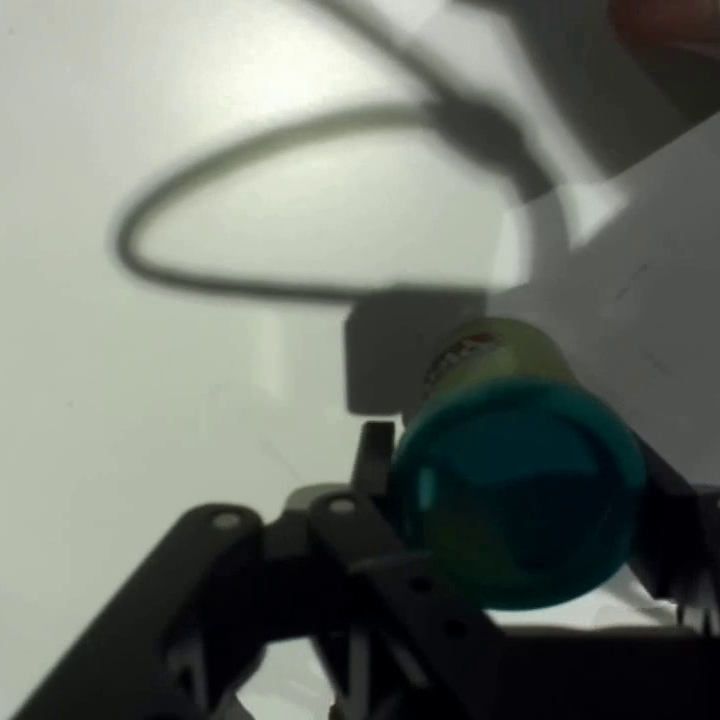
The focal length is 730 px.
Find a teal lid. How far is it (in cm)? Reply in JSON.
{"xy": [516, 473], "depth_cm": 14.3}
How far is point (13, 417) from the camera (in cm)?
21.3
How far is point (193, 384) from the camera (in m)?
0.202
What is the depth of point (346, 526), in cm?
11.8
